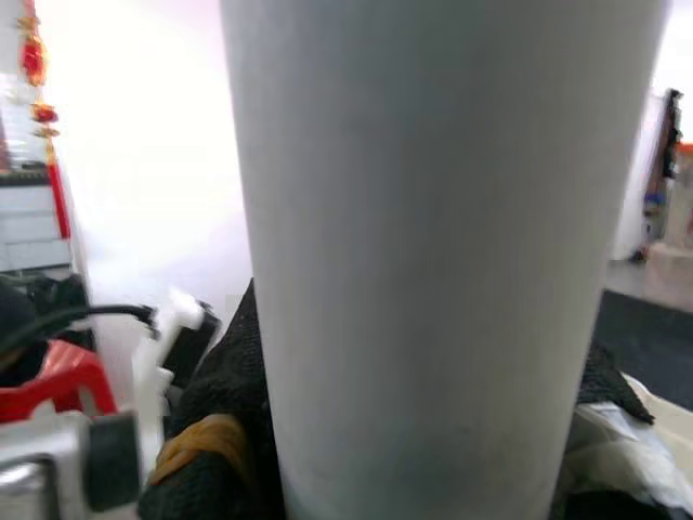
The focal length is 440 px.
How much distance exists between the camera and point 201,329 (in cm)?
20.0

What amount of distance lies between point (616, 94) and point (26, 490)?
23.2 cm

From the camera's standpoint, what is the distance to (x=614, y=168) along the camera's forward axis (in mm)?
49

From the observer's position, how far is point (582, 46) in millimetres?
42

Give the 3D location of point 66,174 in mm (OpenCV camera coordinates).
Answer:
(-529, -147, 810)

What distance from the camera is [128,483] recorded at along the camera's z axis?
192 mm

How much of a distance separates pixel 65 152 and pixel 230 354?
3.004 feet

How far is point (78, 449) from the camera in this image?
0.190m

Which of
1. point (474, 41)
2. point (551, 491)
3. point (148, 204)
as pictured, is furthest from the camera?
point (148, 204)

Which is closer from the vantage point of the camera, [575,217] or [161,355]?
[575,217]

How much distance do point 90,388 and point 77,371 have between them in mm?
44

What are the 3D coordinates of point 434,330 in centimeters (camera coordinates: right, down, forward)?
(0.9, 0.9, 4.9)

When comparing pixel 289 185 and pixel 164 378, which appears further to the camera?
pixel 164 378

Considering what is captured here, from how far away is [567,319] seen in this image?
0.054 m

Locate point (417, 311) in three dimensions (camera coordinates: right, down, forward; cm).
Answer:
(0.7, 0.6, 4.9)

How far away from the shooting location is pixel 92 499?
18.7 cm

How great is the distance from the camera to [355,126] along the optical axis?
1.73 inches

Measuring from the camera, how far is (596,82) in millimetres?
44

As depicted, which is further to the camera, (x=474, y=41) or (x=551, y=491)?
(x=551, y=491)

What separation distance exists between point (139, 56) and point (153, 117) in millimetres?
109

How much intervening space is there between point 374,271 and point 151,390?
0.609ft

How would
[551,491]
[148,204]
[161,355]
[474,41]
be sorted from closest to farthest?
[474,41] → [551,491] → [161,355] → [148,204]
